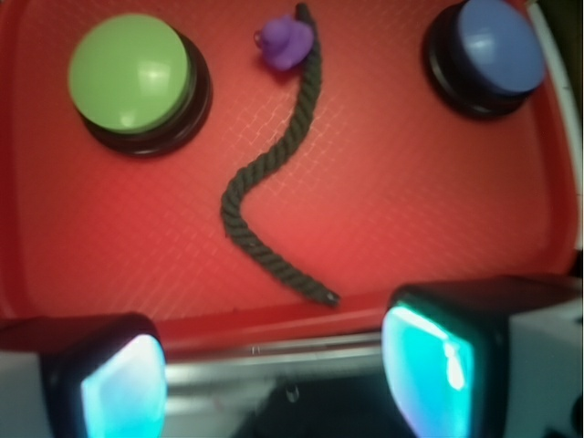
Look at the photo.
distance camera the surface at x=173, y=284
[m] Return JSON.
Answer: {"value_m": 0.190}
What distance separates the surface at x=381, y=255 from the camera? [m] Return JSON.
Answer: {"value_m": 0.197}
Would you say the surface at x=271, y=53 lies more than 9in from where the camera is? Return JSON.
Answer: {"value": false}
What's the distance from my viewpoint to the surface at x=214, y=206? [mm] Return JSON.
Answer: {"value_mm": 194}
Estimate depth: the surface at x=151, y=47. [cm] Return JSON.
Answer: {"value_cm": 16.2}
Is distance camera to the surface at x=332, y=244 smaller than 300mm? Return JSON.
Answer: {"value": true}
